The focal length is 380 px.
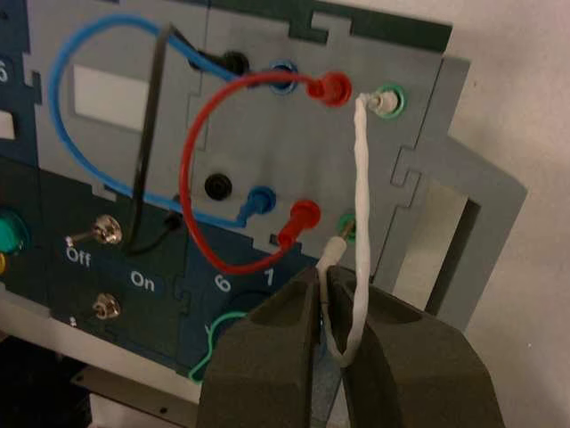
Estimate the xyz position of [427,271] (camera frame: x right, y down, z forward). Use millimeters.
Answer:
(99, 40, 257)

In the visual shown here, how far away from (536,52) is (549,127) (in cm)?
4.2

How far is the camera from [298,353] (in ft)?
0.24

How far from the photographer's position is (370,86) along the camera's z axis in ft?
0.50

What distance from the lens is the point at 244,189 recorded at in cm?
18.6

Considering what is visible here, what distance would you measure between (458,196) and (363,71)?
124mm

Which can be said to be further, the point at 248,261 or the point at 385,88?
the point at 248,261

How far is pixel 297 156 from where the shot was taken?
0.17m

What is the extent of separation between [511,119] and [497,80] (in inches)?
0.95

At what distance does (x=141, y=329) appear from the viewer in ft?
0.80

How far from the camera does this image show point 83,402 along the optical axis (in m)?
0.57

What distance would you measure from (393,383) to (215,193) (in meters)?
0.14

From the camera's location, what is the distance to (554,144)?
0.21m

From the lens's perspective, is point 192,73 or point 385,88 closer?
point 385,88

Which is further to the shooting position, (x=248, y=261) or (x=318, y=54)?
(x=248, y=261)

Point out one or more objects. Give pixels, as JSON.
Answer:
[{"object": "white wire", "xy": [360, 175]}, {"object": "plug", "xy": [331, 252]}]

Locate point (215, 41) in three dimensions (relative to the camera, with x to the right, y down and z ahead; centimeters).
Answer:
(-3.0, -7.6, 16.7)

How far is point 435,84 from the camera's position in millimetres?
144
